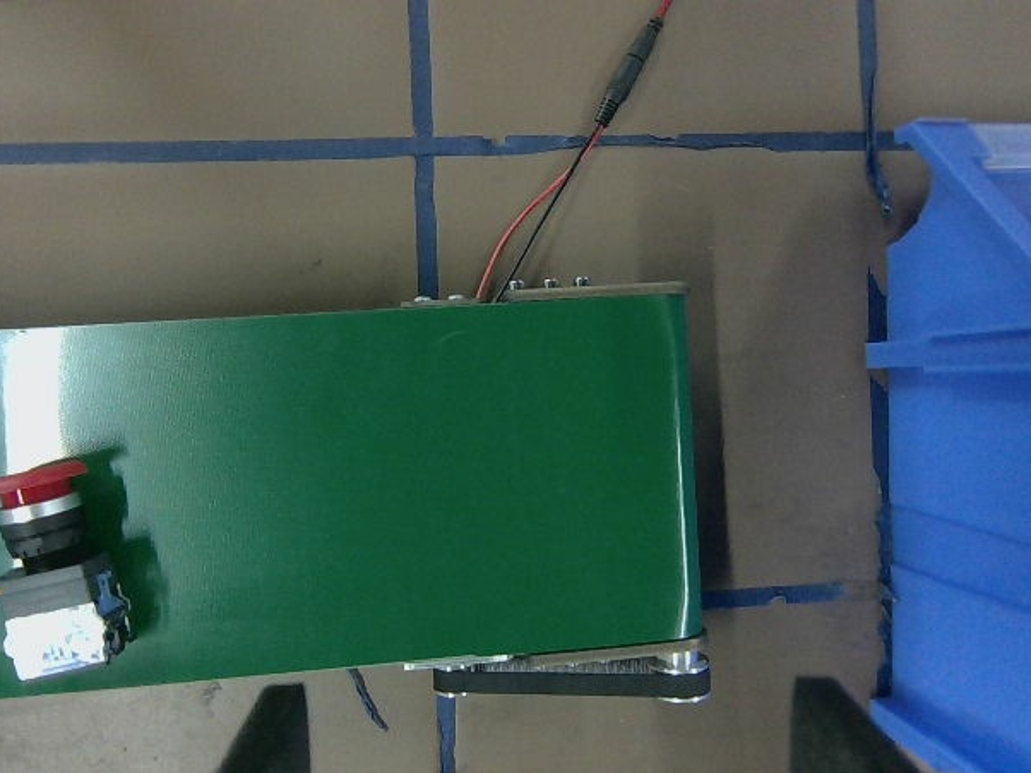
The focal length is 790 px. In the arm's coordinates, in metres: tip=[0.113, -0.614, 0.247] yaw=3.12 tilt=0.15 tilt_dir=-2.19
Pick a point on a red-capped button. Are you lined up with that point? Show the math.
Red-capped button: pixel (43, 484)
Going straight down, the gripper lands at: (482, 560)
Error right in the picture ≈ -0.173 m
Error up in the picture ≈ 0.038 m
Picture right, in the arm's axes = (cos(yaw), sin(yaw)) = (cos(3.12), sin(3.12)) = (-1.000, 0.022)
Picture up, in the arm's axes = (-sin(yaw), cos(yaw)) = (-0.022, -1.000)
Move = error right × picture right + error up × picture up = -0.173 × (-1.000, 0.022) + 0.038 × (-0.022, -1.000) = (0.172, -0.042) m
Goal = tip + move = (0.113, -0.614) + (0.172, -0.042) = (0.285, -0.656) m
Length of the move = √(0.172² + (-0.042)²) = 0.177 m
Lined up (within 0.02 m)? 0.177 ≥ 0.02, so no
